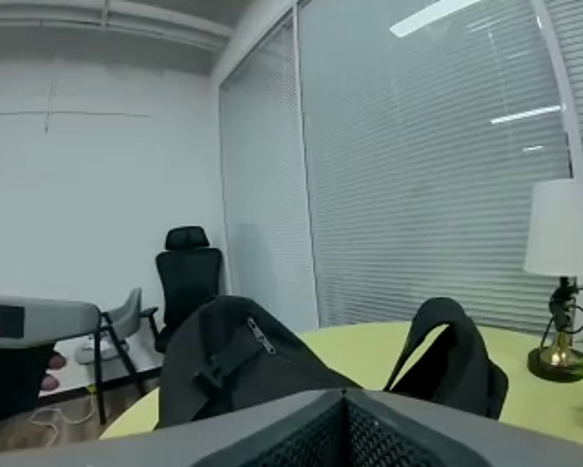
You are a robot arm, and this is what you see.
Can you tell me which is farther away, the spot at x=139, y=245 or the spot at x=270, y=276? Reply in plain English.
That would be the spot at x=139, y=245.
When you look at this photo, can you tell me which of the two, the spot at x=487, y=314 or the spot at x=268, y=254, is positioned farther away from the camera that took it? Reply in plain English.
The spot at x=268, y=254 is farther.
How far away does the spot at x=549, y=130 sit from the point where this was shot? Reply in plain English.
1.7 ft, roughly.
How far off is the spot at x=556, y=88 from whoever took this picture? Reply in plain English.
About 1.6 ft from the camera.
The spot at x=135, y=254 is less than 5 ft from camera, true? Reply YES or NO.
NO
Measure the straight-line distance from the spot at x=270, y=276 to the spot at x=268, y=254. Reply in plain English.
Best guess: 0.5 ft.
